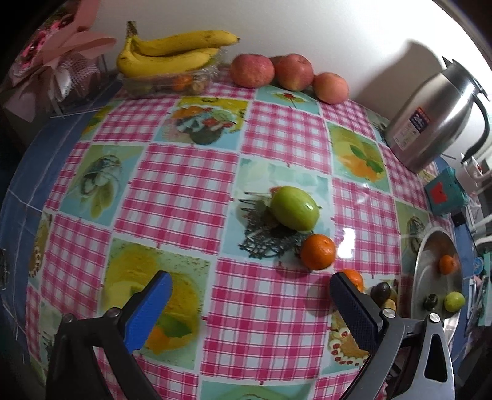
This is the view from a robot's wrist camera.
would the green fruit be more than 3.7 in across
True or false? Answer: False.
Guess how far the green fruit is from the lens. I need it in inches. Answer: 6.7 in.
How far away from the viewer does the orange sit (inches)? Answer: 6.4 in.
